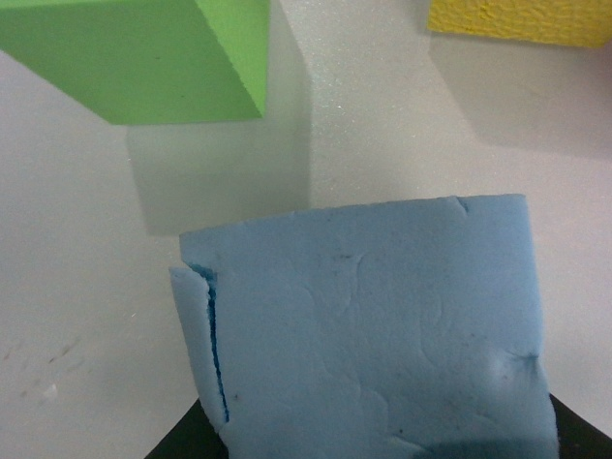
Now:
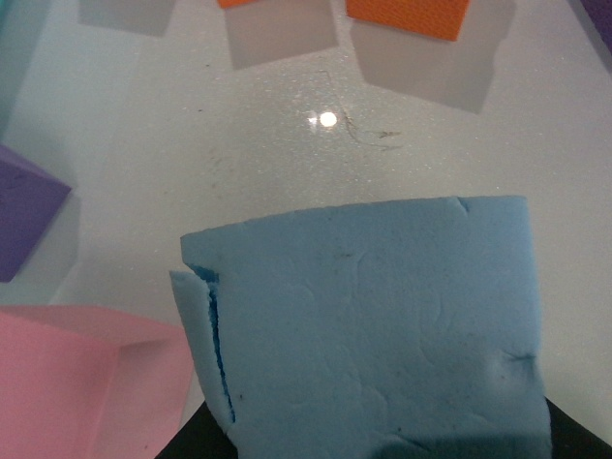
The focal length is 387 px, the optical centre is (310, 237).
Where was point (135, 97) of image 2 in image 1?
out of view
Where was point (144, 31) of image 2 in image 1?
out of view
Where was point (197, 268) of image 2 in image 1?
on the gripper
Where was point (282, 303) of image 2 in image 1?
moved
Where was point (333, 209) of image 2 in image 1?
moved
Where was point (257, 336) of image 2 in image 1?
moved
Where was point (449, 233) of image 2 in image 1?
moved
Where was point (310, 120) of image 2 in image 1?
out of view
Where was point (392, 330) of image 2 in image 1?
moved
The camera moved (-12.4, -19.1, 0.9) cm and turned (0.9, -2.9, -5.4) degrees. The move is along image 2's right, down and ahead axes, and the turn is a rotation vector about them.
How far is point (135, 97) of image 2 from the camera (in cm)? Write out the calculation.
Match in image 1: out of view, so can't triangulate
Depth by eye ≈ 22.3 cm
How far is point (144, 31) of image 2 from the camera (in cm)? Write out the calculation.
Match in image 1: out of view, so can't triangulate
Depth by eye ≈ 23.1 cm
